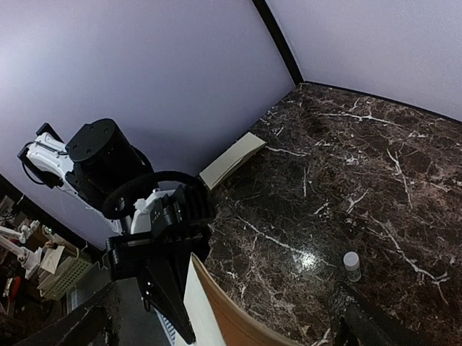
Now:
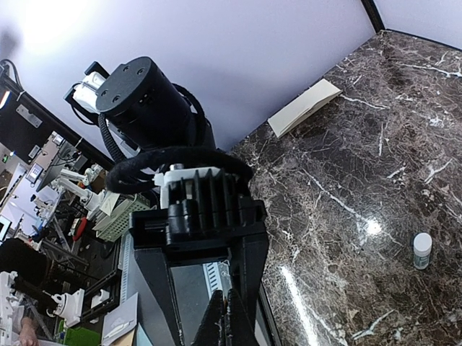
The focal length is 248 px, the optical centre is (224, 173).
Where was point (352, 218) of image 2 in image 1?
[288, 252]
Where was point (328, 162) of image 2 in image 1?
[260, 207]
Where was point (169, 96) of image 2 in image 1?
moved
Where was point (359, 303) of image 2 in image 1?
[308, 320]
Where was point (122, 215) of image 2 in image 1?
[65, 272]
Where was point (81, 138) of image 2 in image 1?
[23, 195]
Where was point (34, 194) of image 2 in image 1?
out of view
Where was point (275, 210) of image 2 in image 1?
[217, 255]
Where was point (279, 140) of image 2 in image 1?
[212, 192]
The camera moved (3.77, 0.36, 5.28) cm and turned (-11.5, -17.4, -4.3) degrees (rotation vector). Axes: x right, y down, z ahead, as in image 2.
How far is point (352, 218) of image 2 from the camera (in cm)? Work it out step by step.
Same point in image 1: (288, 252)
Lens distortion: too large to triangulate
Estimated depth ≈ 38.4 cm
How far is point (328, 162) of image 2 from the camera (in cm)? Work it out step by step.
Same point in image 1: (260, 207)
Lens distortion: too large to triangulate
Estimated depth ≈ 49.0 cm
